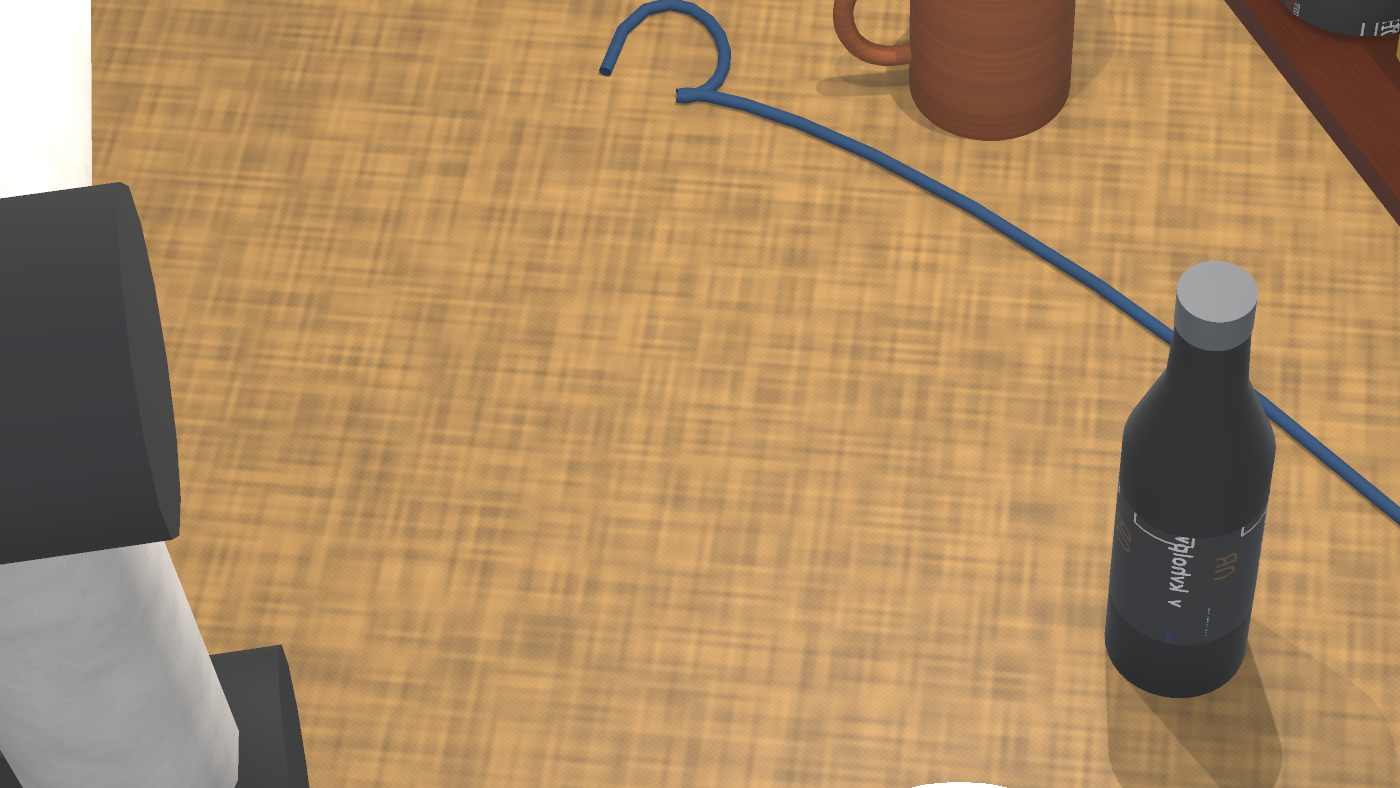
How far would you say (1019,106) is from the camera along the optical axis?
1.622 metres

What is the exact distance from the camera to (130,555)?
1.029m

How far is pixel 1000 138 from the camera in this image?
5.371 ft

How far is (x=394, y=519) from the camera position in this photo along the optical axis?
4.968 ft

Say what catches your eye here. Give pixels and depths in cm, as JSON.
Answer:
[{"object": "bottle", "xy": [1192, 498], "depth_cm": 133.1}]

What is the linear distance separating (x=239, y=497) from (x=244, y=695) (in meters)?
0.278

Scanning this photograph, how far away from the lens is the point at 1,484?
91.1 centimetres

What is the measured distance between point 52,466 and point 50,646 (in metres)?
0.138

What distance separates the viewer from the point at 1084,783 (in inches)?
55.74

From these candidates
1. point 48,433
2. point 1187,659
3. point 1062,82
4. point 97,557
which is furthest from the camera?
point 1062,82

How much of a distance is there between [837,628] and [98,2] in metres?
0.531

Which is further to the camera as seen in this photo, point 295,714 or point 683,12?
point 683,12

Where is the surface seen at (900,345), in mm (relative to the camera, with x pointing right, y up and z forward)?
(91, 22, 1563)

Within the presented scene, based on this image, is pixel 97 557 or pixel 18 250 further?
pixel 97 557

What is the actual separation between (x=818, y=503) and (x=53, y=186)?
1.933ft

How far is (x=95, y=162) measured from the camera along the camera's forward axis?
5.426 feet

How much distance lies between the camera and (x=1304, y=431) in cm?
151.6

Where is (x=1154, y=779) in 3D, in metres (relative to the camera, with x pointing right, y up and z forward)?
(0.188, -0.159, 1.416)
